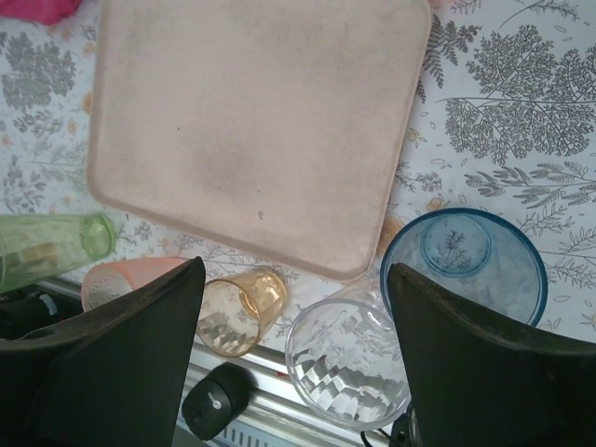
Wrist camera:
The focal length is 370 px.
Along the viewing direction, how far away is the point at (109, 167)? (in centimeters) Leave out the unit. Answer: 46.4
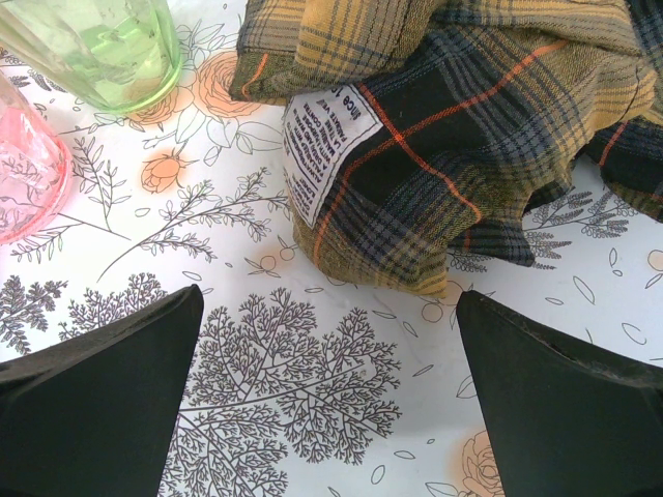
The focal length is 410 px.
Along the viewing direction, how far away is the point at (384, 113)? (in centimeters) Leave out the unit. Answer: 11.9
